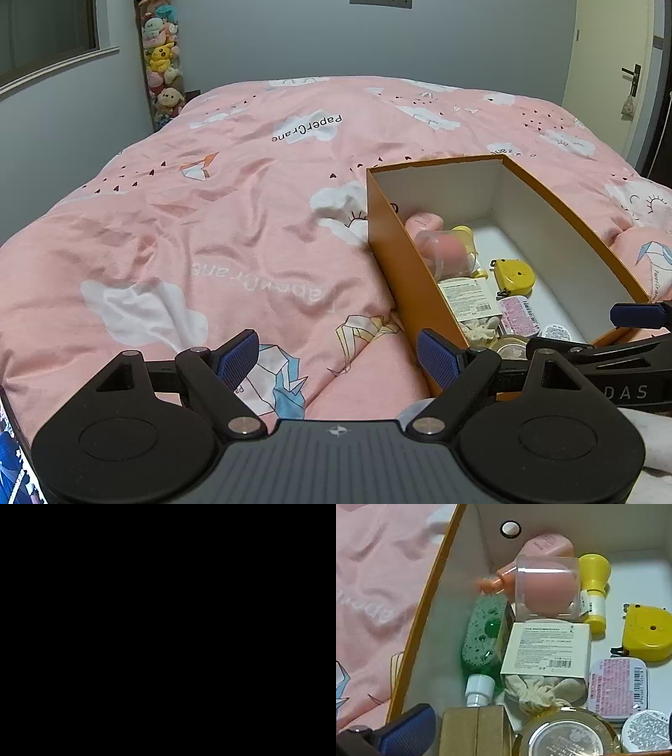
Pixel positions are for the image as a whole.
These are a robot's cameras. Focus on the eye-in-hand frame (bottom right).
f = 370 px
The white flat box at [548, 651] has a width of 6.7 cm.
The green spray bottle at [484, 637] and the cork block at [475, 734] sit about 9.2 cm from each other.
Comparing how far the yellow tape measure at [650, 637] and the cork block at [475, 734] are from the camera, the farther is the yellow tape measure.
